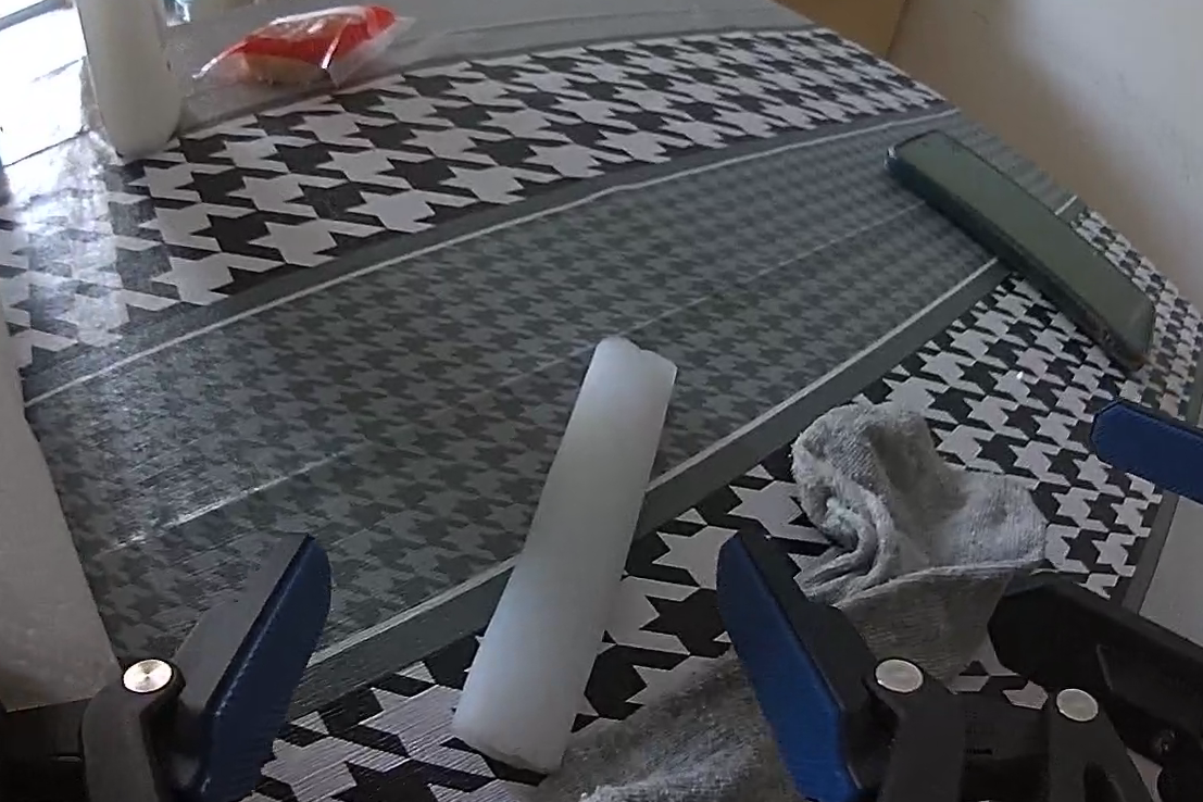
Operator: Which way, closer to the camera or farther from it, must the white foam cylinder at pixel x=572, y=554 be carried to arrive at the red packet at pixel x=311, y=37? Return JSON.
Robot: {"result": "farther"}
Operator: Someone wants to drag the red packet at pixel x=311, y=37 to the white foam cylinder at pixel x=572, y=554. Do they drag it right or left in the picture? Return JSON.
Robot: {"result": "right"}
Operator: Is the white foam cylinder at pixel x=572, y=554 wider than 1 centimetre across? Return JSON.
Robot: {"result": true}
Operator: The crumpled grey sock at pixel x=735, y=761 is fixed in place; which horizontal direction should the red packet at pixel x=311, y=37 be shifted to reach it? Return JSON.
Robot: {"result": "right"}
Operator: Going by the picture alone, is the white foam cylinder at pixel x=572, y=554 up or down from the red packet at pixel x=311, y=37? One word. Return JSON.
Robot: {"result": "down"}
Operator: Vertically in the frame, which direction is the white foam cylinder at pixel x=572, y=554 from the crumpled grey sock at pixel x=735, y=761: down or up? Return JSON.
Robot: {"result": "up"}
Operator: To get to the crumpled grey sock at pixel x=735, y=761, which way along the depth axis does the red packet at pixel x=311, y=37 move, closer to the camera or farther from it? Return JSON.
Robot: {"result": "closer"}
